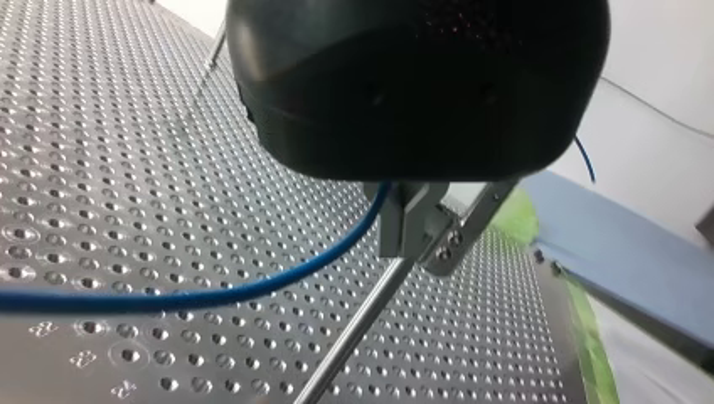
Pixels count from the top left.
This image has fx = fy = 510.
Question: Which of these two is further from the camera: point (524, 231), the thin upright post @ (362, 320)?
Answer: Point (524, 231).

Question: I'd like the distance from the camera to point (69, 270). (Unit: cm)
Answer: 23.4 centimeters.

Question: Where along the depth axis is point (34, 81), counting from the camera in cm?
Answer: 37.3 centimeters.

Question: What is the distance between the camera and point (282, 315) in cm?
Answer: 29.2 centimeters.

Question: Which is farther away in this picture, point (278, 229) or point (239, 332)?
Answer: Point (278, 229).

